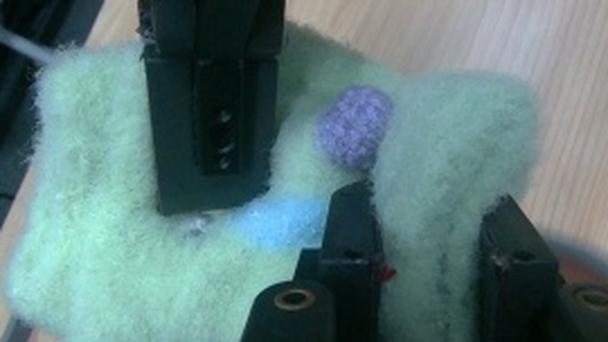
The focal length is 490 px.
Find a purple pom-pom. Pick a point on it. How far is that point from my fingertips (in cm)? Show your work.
Where the fingertips would meet: pixel (413, 239), depth ≈ 11.4 cm
Purple pom-pom: pixel (352, 127), depth ≈ 9.3 cm
Ahead = object depth − fingertip depth = 9.3 − 11.4 = -2.1 cm
Right of the fingertips ≈ -1.3 cm
Down from the fingertips ≈ -2.3 cm
Straight-line distance = √(ahead² + right² + down²) = √((-2.1)² + (-1.3)² + (-2.3)²) = 3.4 cm
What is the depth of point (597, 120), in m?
0.237
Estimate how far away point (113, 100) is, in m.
0.105
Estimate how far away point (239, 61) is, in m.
0.078
